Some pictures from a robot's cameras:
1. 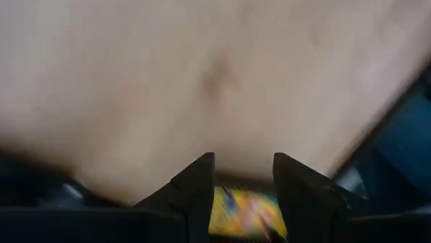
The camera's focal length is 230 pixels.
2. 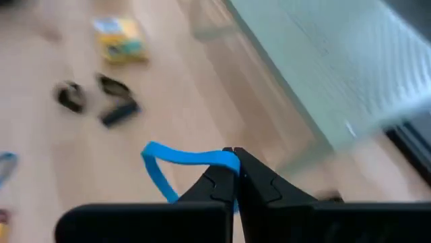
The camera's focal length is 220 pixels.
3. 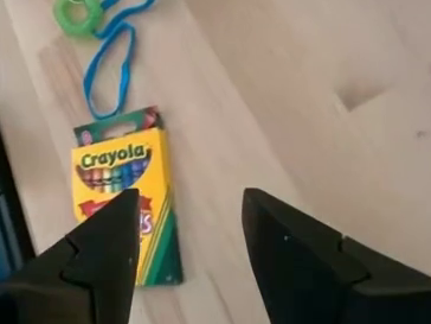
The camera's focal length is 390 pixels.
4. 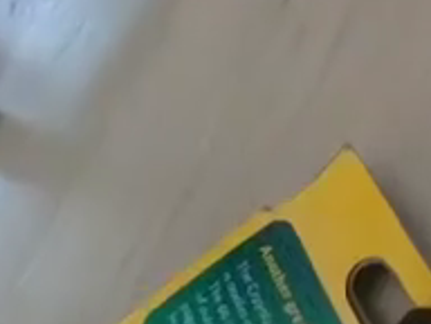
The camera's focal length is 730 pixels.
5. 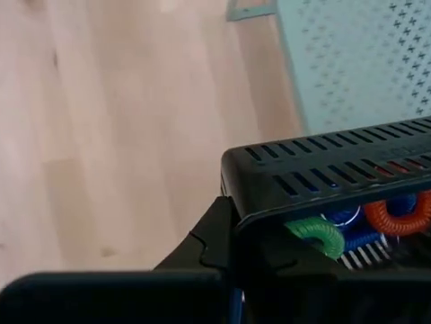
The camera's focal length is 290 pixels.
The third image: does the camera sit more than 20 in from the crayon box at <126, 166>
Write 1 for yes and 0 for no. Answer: 0
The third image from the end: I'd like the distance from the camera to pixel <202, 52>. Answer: approximately 10.1 in
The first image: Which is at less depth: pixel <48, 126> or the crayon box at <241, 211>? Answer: pixel <48, 126>
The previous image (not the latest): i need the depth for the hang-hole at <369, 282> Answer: approximately 4.6 in
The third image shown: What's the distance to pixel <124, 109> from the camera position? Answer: approximately 10.6 in
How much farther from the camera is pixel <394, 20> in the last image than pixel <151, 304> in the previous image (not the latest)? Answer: 5.1 in
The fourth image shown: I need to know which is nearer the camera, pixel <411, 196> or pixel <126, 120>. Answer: pixel <411, 196>
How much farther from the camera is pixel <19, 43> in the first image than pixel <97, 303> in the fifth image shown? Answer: 7.6 in
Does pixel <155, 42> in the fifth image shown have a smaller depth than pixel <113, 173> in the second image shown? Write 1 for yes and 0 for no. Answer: 0
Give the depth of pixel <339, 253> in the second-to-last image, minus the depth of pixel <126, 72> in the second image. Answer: -10.4 in
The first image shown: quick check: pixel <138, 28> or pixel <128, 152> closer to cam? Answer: pixel <138, 28>
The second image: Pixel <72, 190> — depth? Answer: approximately 11.2 in
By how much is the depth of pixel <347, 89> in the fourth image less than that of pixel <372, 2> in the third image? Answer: 3.6 in
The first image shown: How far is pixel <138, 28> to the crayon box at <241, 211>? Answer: approximately 10.4 in
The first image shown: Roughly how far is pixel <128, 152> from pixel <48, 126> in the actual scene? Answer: approximately 3.5 in
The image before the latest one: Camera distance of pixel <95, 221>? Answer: approximately 6.6 in
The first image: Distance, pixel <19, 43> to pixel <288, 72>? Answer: approximately 10.9 in
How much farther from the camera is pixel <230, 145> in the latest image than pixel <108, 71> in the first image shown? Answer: 5.7 in
